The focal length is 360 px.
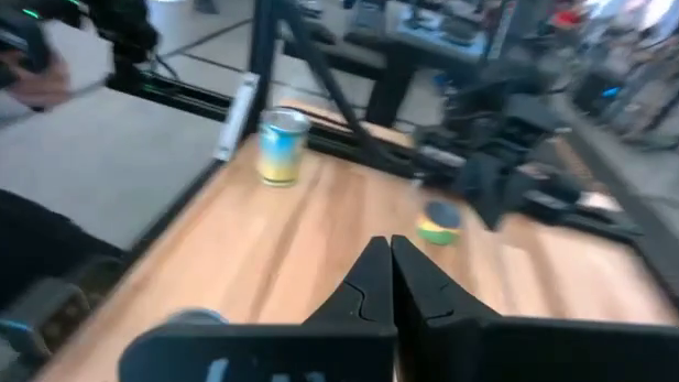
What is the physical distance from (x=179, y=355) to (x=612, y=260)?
730 mm

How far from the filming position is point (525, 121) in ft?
1.222

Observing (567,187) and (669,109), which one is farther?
(669,109)

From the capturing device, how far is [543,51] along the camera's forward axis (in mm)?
426

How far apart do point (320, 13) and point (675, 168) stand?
3.781 meters

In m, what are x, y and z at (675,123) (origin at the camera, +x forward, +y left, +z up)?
(3.470, -3.352, 0.672)

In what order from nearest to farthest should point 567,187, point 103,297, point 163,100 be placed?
point 103,297
point 567,187
point 163,100

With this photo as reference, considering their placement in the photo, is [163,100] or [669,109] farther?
[669,109]

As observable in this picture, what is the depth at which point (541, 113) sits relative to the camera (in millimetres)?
375

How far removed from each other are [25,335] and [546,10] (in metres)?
0.650

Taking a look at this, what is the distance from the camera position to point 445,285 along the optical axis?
0.072 meters

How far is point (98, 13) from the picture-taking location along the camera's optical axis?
22.78 inches

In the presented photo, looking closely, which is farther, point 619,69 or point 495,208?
point 619,69

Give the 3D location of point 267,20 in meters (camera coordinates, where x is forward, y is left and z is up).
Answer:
(0.537, 0.107, 0.256)

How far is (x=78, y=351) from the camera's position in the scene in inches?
11.99

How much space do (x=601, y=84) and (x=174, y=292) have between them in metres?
4.651

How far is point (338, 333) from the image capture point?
34 mm

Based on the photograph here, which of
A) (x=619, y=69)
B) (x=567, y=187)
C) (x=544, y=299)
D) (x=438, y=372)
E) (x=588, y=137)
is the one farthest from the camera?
(x=619, y=69)

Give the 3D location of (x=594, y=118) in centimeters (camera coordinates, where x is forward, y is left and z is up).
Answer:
(379.3, -277.3, 79.0)

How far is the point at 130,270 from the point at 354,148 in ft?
1.315

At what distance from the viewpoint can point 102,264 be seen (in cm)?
34.5

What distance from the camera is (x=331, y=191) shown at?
1.851 feet

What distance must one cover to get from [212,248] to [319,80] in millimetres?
321
